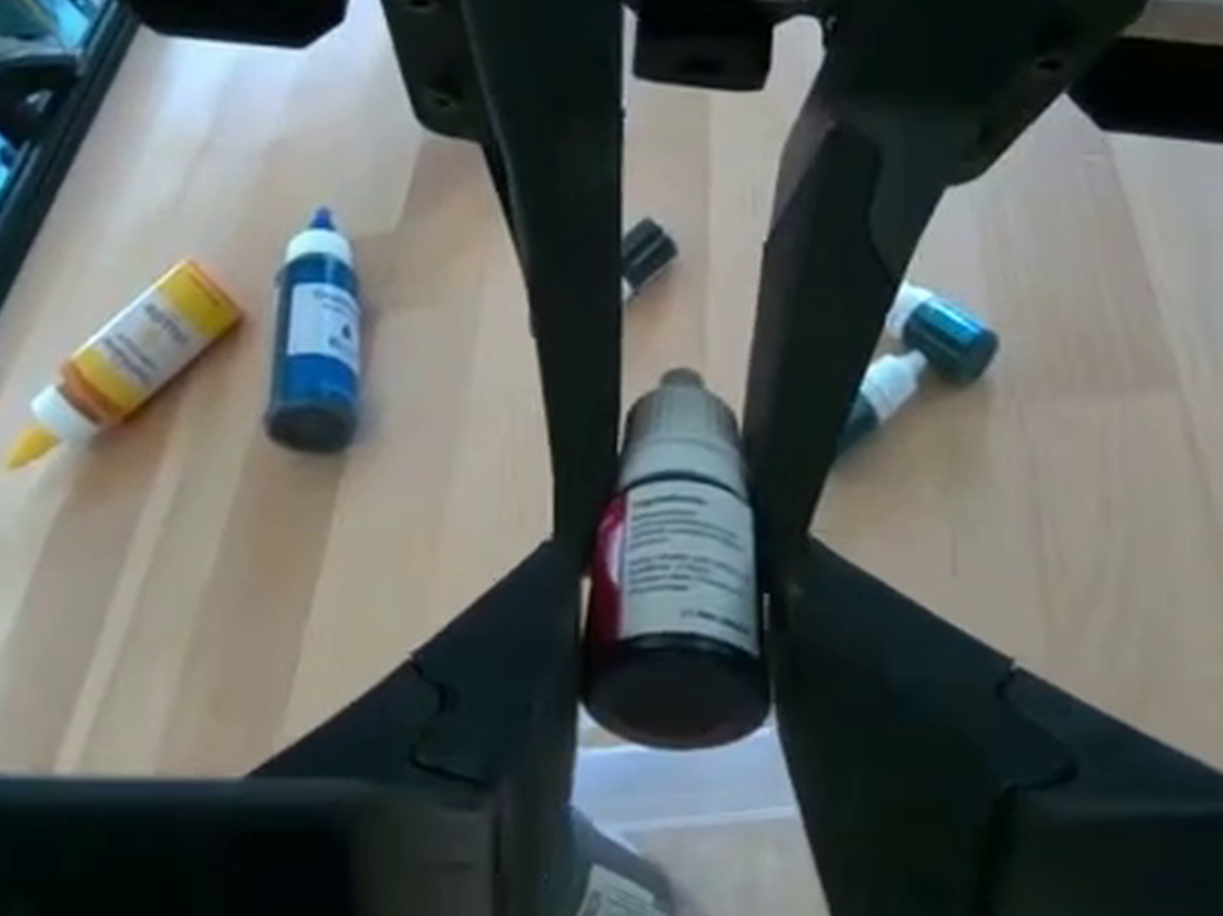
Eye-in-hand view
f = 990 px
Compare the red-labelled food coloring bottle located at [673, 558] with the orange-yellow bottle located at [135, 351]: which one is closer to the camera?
red-labelled food coloring bottle

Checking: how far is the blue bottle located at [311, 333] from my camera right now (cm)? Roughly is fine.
39

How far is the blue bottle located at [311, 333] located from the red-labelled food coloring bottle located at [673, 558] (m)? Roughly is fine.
0.31

